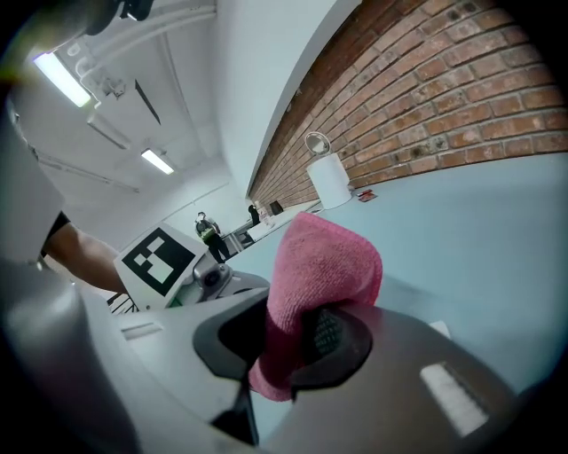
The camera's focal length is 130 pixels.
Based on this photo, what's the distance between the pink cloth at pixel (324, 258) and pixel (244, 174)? about 2.50 metres
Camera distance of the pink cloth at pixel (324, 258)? about 0.09 metres
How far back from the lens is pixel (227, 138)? about 2.09 metres
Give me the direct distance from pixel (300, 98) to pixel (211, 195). about 3.66 metres
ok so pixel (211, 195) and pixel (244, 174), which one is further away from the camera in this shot pixel (211, 195)
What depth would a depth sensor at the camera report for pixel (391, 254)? about 0.17 metres
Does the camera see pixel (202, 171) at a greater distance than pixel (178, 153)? yes
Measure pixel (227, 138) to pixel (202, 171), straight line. about 1.97 metres
